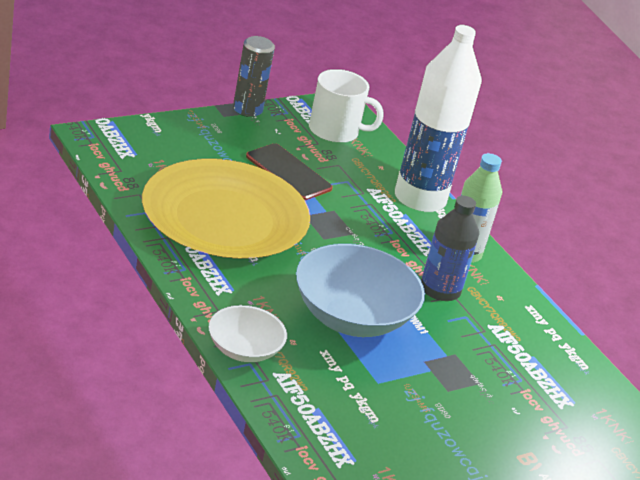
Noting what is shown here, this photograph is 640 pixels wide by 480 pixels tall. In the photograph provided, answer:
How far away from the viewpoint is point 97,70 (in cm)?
433.2

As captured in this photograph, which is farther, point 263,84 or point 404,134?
point 404,134

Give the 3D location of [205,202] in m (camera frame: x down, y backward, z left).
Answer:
(-0.059, -2.253, 0.179)

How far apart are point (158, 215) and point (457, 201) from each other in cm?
45.2

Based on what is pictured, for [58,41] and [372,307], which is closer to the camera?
[372,307]

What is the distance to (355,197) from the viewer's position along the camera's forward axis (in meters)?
2.350

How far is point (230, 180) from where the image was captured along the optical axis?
2.305 meters

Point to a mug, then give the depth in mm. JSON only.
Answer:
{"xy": [341, 106], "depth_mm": 2438}

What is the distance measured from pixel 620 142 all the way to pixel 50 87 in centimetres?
177.9

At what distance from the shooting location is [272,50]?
2.427 metres

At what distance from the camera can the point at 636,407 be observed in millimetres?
2046

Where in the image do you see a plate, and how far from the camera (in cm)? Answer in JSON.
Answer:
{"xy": [226, 208], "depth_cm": 225.1}

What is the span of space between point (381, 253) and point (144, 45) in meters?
2.538

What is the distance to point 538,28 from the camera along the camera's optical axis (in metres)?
5.128

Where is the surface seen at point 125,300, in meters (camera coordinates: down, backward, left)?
(0.146, -3.482, 0.470)

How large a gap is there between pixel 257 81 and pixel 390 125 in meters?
1.968

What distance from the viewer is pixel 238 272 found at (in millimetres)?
2130

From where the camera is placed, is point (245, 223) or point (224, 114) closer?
point (245, 223)

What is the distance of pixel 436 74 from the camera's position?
2.229 m
